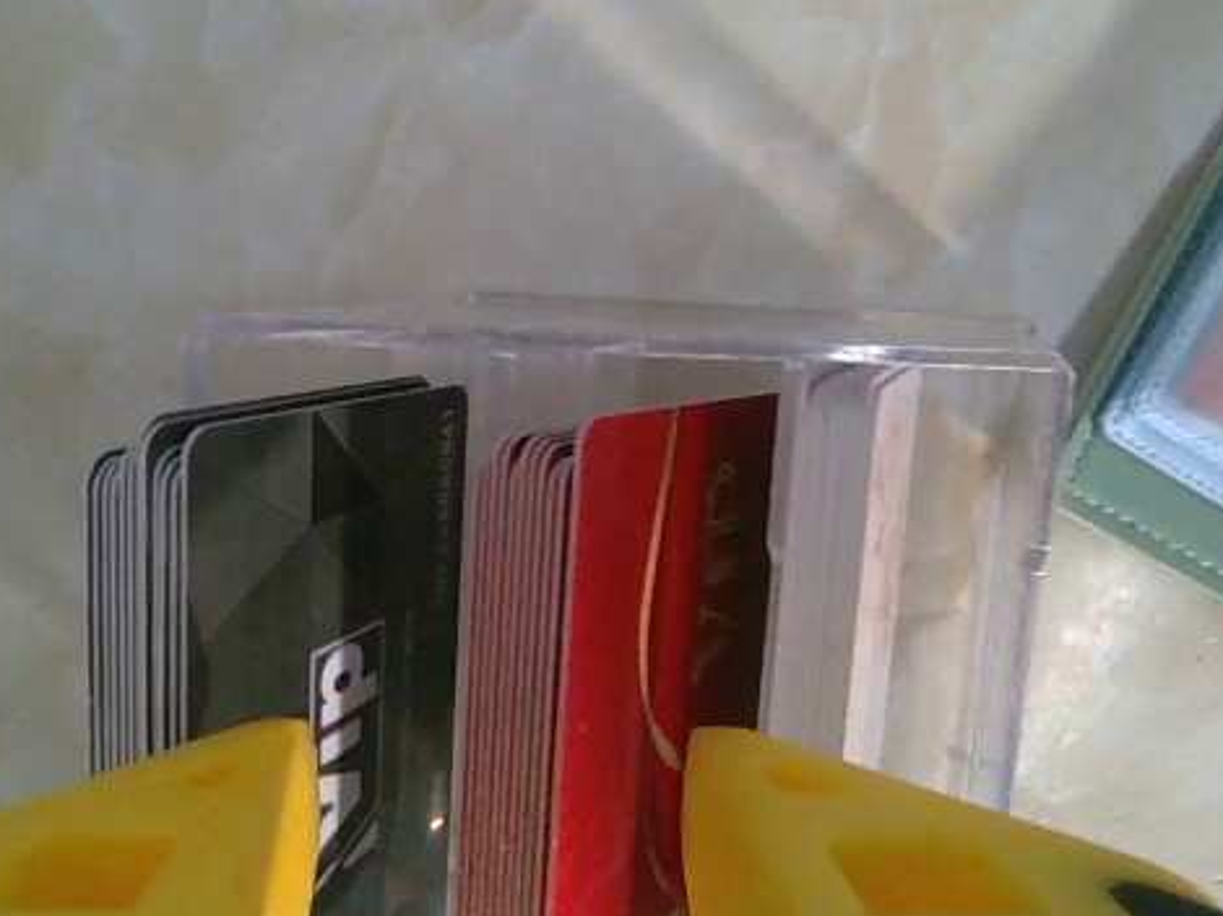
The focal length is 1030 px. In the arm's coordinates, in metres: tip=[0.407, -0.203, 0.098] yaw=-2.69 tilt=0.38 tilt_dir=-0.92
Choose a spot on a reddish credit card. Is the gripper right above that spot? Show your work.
Reddish credit card: at (662, 641)
Spot straight below the gripper: (514, 704)
Offset right in the picture ≈ 0.017 m
Offset up in the picture ≈ 0.003 m
Picture right, in the arm's axes = (cos(yaw), sin(yaw)) = (cos(-2.69), sin(-2.69)) = (-0.900, -0.436)
Picture up, in the arm's axes = (-sin(yaw), cos(yaw)) = (0.436, -0.900)
Move = offset right · picture right + offset up · picture up = 0.017 · (-0.900, -0.436) + 0.003 · (0.436, -0.900) = (-0.014, -0.010) m
New position = tip + move = (0.407, -0.203) + (-0.014, -0.010) = (0.393, -0.213) m
Distance to move = √((-0.014)² + (-0.010)²) = 0.017 m
Lined up (within 0.02 m)? 0.017 < 0.02, so yes
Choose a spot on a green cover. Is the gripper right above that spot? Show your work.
Green cover: at (1115, 487)
Spot straight below the gripper: (514, 704)
Offset right in the picture ≈ 0.091 m
Offset up in the picture ≈ 0.016 m
Picture right, in the arm's axes = (cos(yaw), sin(yaw)) = (cos(-2.69), sin(-2.69)) = (-0.900, -0.436)
Picture up, in the arm's axes = (-sin(yaw), cos(yaw)) = (0.436, -0.900)
Move = offset right · picture right + offset up · picture up = 0.091 · (-0.900, -0.436) + 0.016 · (0.436, -0.900) = (-0.075, -0.054) m
New position = tip + move = (0.407, -0.203) + (-0.075, -0.054) = (0.332, -0.257) m
Distance to move = √((-0.075)² + (-0.054)²) = 0.092 m
Lined up (within 0.02 m)? 0.092 ≥ 0.02, so no
